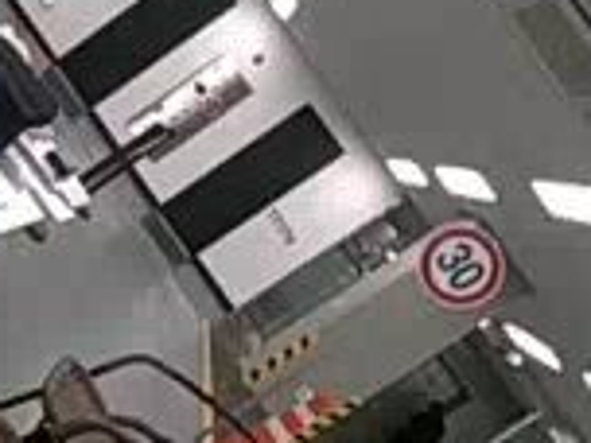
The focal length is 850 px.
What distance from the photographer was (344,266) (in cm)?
1025.3

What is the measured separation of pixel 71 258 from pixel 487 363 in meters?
6.789

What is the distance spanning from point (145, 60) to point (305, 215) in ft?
8.584

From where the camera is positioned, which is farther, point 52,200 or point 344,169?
point 344,169

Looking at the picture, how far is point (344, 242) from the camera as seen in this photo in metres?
10.191

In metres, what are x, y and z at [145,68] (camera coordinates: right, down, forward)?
(-1.596, -1.646, 8.887)

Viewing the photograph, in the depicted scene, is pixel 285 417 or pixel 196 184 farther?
pixel 196 184

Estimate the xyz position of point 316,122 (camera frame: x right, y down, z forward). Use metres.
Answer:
(0.203, -1.125, 9.761)

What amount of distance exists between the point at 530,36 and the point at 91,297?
276.5 centimetres

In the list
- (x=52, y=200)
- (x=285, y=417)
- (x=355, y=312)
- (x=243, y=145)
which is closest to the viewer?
(x=52, y=200)

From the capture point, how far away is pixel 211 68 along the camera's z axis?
29.715 feet

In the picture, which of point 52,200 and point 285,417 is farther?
point 285,417

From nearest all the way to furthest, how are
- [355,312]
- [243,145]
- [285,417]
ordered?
1. [285,417]
2. [355,312]
3. [243,145]

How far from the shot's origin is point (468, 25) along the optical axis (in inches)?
206.85

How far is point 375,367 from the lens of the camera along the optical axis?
8.159 meters

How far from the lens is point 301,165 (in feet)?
32.390

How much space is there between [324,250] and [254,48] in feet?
8.298

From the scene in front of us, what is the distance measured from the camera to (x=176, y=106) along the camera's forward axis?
9072 mm

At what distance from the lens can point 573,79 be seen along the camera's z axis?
14.730ft

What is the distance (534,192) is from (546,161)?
0.645 metres

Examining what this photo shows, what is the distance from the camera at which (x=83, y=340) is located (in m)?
4.210

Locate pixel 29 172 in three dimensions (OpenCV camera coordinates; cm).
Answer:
(-51.5, -9.3, 158.1)

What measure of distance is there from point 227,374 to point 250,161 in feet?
9.254
